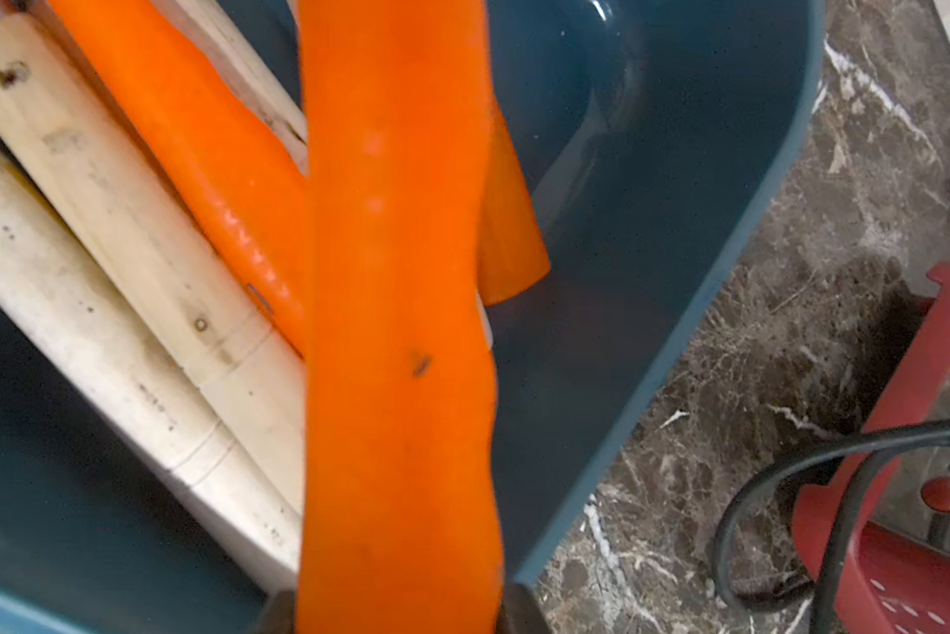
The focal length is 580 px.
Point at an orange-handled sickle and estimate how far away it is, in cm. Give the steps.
Position in the image: (238, 180)
Edges: (110, 92), (186, 38)
Apparent span = √((186 − 110)² + (92 − 38)²) = 93 px
Real span ≈ 2.0 cm
Depth = focal length × real span ÷ apparent span = 580 × 2.0 ÷ 93 = 12.5 cm
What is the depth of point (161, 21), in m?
0.132
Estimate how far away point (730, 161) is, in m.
0.185
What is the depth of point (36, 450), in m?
0.138
